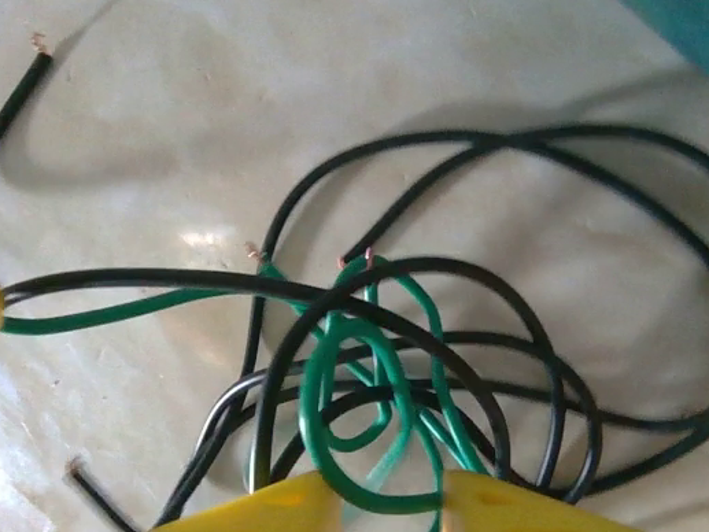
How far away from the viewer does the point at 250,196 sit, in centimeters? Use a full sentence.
Along the camera's viewing axis, the point at 250,196 is 14.4 centimeters out.
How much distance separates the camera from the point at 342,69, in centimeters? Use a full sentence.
The distance between the lens and the point at 342,69 is 13.6 centimeters.
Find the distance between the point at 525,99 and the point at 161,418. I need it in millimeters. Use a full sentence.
distance from the point at 525,99 to the point at 161,418 is roughly 129 millimeters
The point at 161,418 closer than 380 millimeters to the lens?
Yes.
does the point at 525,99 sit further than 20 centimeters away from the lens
No.
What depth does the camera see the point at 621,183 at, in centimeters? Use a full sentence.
The point at 621,183 appears at a camera distance of 11.9 centimeters.
